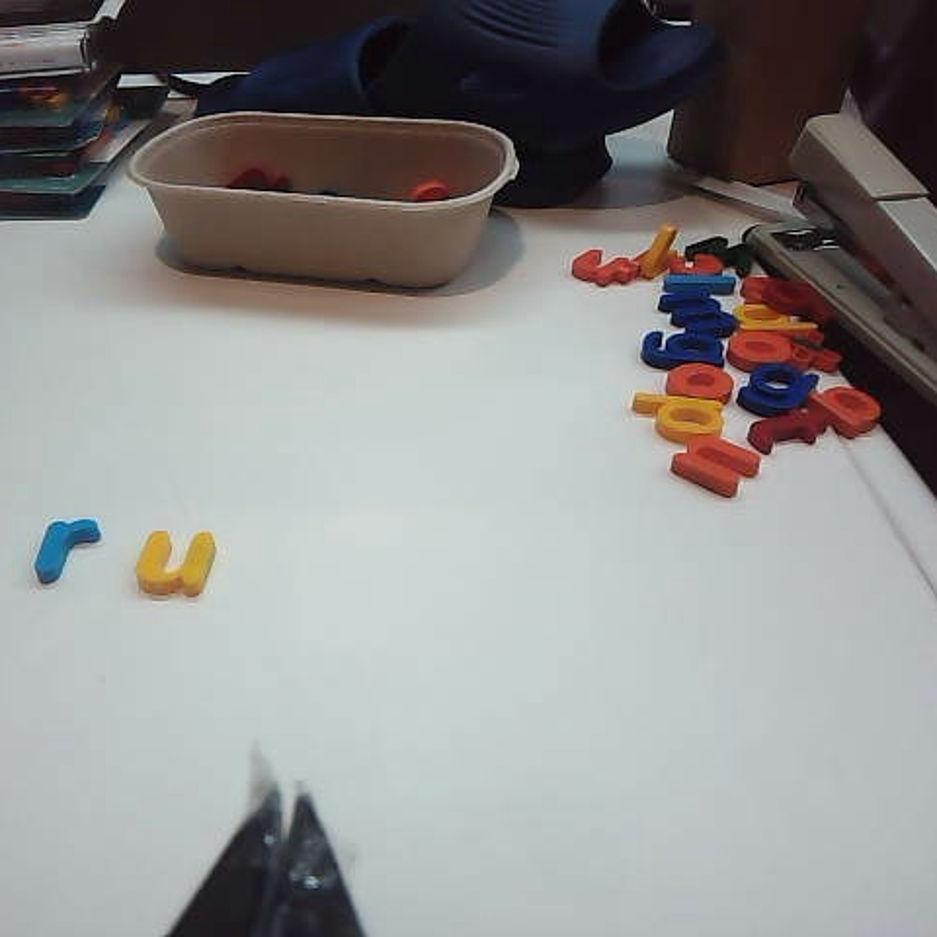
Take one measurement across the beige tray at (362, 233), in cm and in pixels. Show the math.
Real size: about 15.9 cm
Edges: (150, 190), (489, 206)
Size in the image = sqrt((489 - 150)^2 + (206 - 190)^2) = 339 px
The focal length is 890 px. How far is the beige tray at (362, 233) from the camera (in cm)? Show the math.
Distance = focal length * real size / size in the image = 890 * 15.9 / 339 = 41.7 cm
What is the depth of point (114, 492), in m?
0.320
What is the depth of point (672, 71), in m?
0.454
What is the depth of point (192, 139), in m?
0.488
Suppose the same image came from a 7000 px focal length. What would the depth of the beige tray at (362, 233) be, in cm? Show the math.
Distance = focal length * real size / size in the image = 7000 * 15.9 / 339 = 328.3 cm
